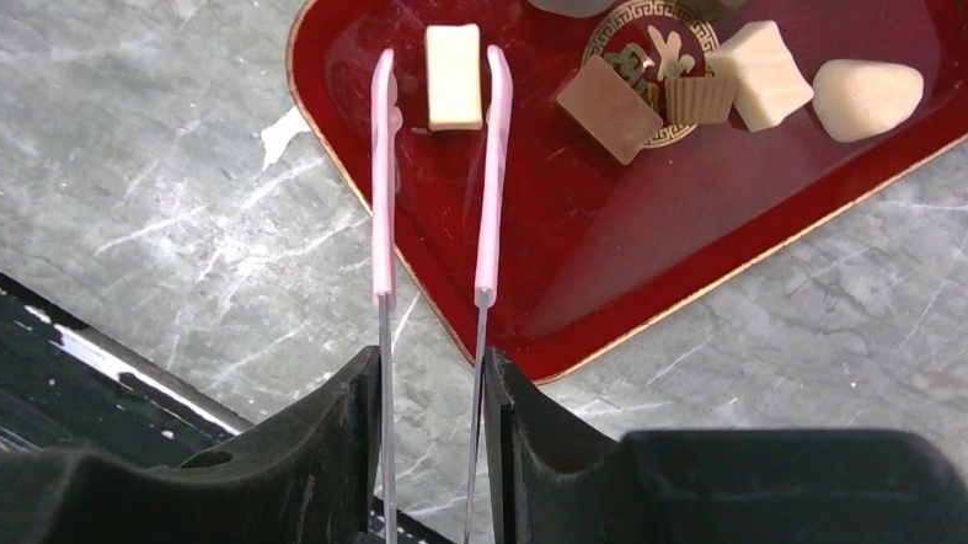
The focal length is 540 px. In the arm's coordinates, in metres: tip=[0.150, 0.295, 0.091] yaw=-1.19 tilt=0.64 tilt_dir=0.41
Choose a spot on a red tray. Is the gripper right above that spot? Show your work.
Red tray: at (625, 236)
Spot straight below the gripper: (445, 303)
Offset right in the picture ~ 0.075 m
Offset up in the picture ~ 0.024 m
Picture right, in the arm's axes = (cos(yaw), sin(yaw)) = (cos(-1.19), sin(-1.19)) = (0.372, -0.928)
Picture up, in the arm's axes = (-sin(yaw), cos(yaw)) = (0.928, 0.372)
Move = offset right * picture right + offset up * picture up = 0.075 * (0.372, -0.928) + 0.024 * (0.928, 0.372) = (0.050, -0.061) m
Goal = tip + move = (0.150, 0.295) + (0.050, -0.061) = (0.200, 0.234) m
Length of the move = sqrt(0.050**2 + (-0.061)**2) = 0.079 m
Lined up (within 0.02 m)? 0.079 >= 0.02, so no
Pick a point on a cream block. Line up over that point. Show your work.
Cream block: at (752, 58)
Spot straight below the gripper: (445, 303)
Offset right in the picture ~ 0.112 m
Offset up in the picture ~ 0.091 m
Picture right, in the arm's axes = (cos(yaw), sin(yaw)) = (cos(-1.19), sin(-1.19)) = (0.372, -0.928)
Picture up, in the arm's axes = (-sin(yaw), cos(yaw)) = (0.928, 0.372)
Move = offset right * picture right + offset up * picture up = 0.112 * (0.372, -0.928) + 0.091 * (0.928, 0.372) = (0.126, -0.070) m
Goal = tip + move = (0.150, 0.295) + (0.126, -0.070) = (0.276, 0.225) m
Length of the move = sqrt(0.126**2 + (-0.070)**2) = 0.144 m
Already lined up (within 0.02 m)? 0.144 >= 0.02, so no
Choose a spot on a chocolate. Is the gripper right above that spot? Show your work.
Chocolate: at (600, 101)
Spot straight below the gripper: (445, 303)
Offset right in the picture ~ 0.057 m
Offset up in the picture ~ 0.075 m
Picture right, in the arm's axes = (cos(yaw), sin(yaw)) = (cos(-1.19), sin(-1.19)) = (0.372, -0.928)
Picture up, in the arm's axes = (-sin(yaw), cos(yaw)) = (0.928, 0.372)
Move = offset right * picture right + offset up * picture up = 0.057 * (0.372, -0.928) + 0.075 * (0.928, 0.372) = (0.091, -0.025) m
Goal = tip + move = (0.150, 0.295) + (0.091, -0.025) = (0.241, 0.270) m
Length of the move = sqrt(0.091**2 + (-0.025)**2) = 0.094 m
Lined up (within 0.02 m)? 0.094 >= 0.02, so no
